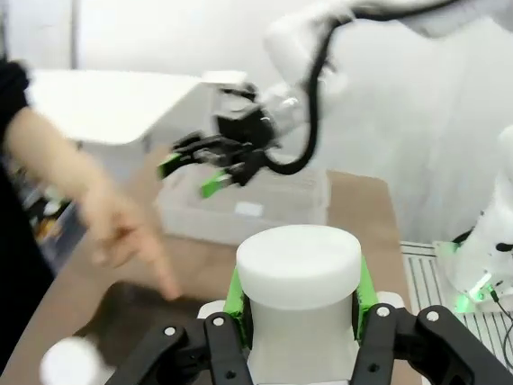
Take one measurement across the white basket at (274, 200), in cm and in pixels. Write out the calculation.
Actual span ≈ 29.7 cm
Edge pixels: (156, 204), (328, 206)
Span in pixels = sqrt((328 - 156)^2 + (206 - 204)^2) = 172 px
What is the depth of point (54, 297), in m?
0.406
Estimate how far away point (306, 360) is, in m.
0.113
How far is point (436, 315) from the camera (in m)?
0.093
